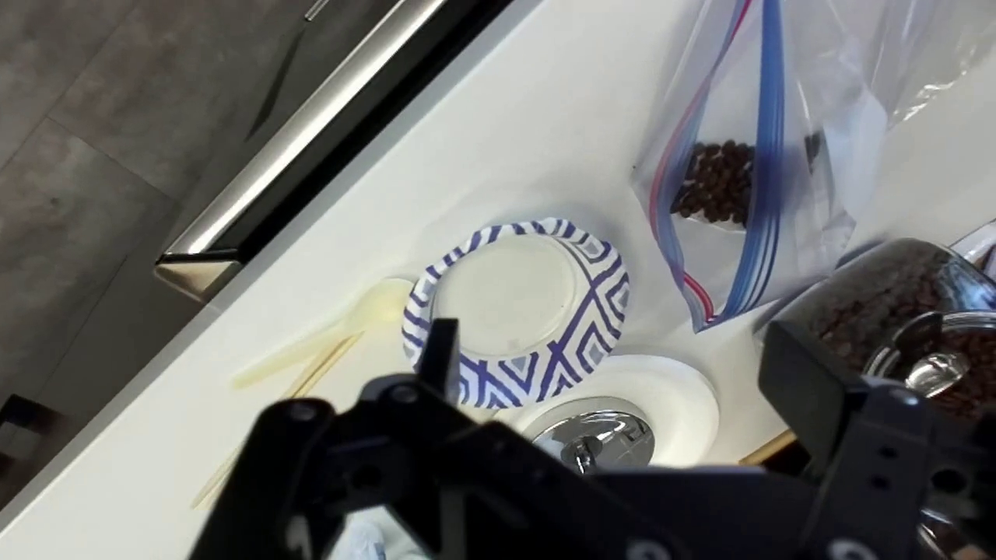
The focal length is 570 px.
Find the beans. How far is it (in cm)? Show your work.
Position in the image: (716, 183)
Endpoints: (708, 221), (718, 143)
Size in pixels = sqrt((718 - 708)^2 + (221 - 143)^2) = 79 px
Actual size: about 5.4 cm
Distance = focal length * actual size / size in pixels = 570 * 5.4 / 79 = 39.0 cm
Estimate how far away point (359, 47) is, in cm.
33.7
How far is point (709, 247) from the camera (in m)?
0.412
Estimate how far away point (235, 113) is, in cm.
110.3
